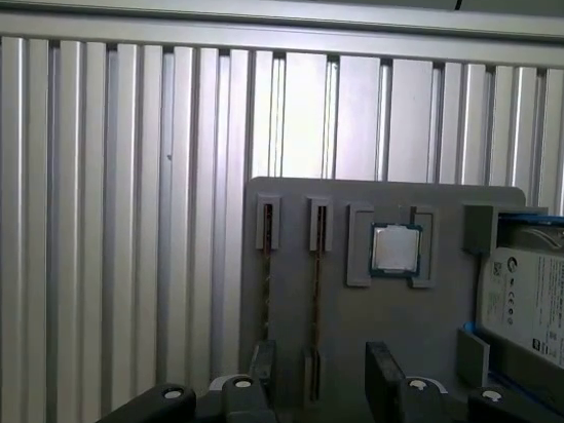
The scene depth at the grey fixture @ (436, 325) is 29.3 centimeters.
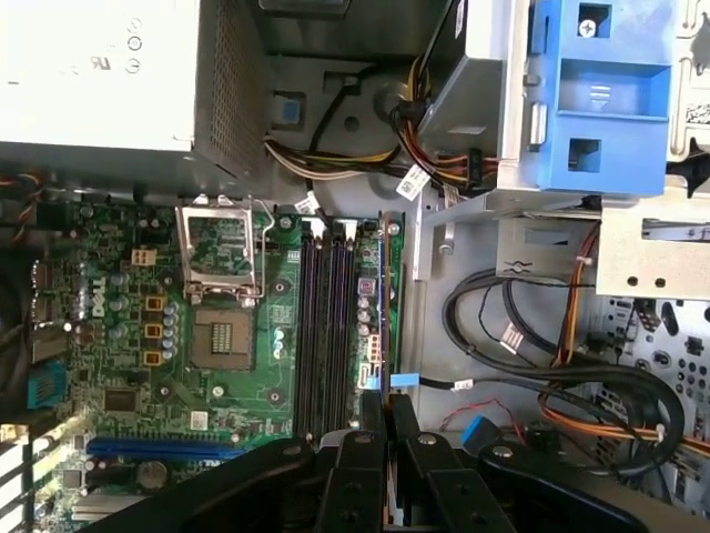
The scene depth at the motherboard @ (277, 368) is 30.0 centimeters.
